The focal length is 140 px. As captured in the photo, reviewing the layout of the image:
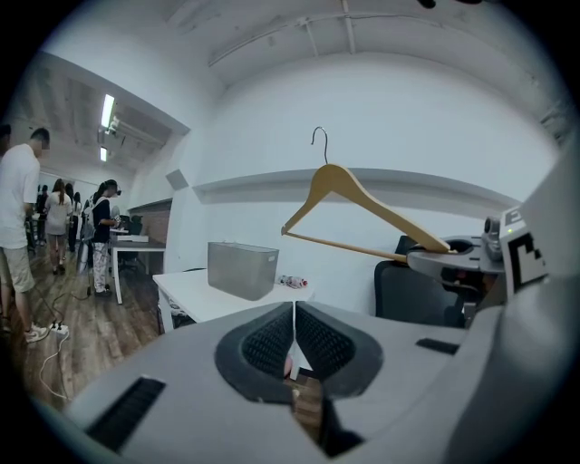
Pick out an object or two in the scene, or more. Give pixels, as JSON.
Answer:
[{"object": "hanger", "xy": [362, 209]}]

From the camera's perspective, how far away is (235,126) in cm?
105.0

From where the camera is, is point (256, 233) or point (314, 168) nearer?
point (314, 168)

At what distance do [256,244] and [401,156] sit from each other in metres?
1.07

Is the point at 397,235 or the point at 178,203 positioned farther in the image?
the point at 178,203

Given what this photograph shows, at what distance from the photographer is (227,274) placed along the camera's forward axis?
607mm

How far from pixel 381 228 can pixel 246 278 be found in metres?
0.76

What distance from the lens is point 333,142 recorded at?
694mm

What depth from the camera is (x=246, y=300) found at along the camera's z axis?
571 millimetres

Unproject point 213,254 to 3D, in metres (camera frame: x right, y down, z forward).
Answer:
(-0.393, 0.115, 0.636)

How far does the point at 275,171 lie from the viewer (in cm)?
81.5

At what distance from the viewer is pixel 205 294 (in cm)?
53.8

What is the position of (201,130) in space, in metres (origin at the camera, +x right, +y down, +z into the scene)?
(-1.009, -1.146, 1.174)

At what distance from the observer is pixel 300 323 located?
97mm

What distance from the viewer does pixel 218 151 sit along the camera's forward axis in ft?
3.56

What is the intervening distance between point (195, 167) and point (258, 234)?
106.0cm

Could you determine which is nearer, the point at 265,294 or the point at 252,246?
the point at 265,294

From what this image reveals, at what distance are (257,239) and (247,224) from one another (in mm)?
158
